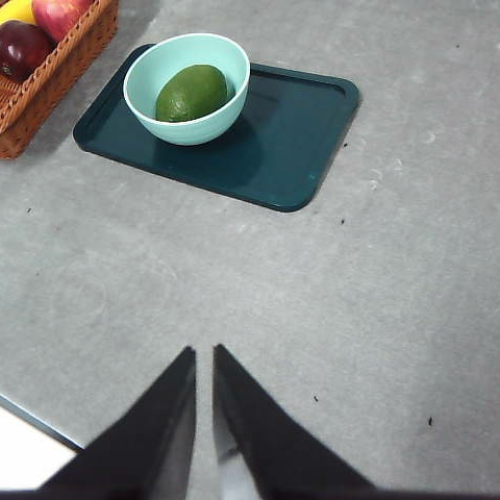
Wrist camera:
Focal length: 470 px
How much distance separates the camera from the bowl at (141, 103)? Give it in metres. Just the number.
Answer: 0.451
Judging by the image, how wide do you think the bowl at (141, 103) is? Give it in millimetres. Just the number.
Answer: 114
